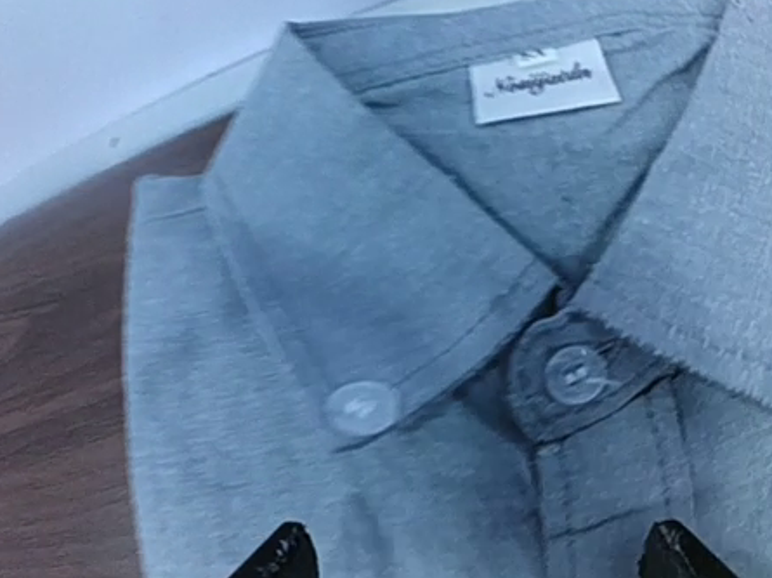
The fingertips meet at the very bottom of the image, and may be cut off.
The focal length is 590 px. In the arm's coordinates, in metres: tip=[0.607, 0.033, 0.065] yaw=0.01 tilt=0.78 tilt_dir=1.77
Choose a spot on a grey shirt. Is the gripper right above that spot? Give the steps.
Grey shirt: at (713, 301)
Where the gripper would land: (492, 547)
Offset right in the image ~ 0.043 m
Offset up in the image ~ 0.044 m
Image right, in the arm's axes = (cos(yaw), sin(yaw)) = (cos(0.01), sin(0.01)) = (1.000, 0.010)
Image up, in the arm's axes = (-sin(yaw), cos(yaw)) = (-0.010, 1.000)
Move = offset right * image right + offset up * image up = 0.043 * (1.000, 0.010) + 0.044 * (-0.010, 1.000) = (0.043, 0.044) m
Target = tip + move = (0.607, 0.033) + (0.043, 0.044) = (0.650, 0.077) m
Length of the move = sqrt(0.043**2 + 0.044**2) = 0.062 m
Lined up (within 0.02 m)? 0.062 >= 0.02, so no
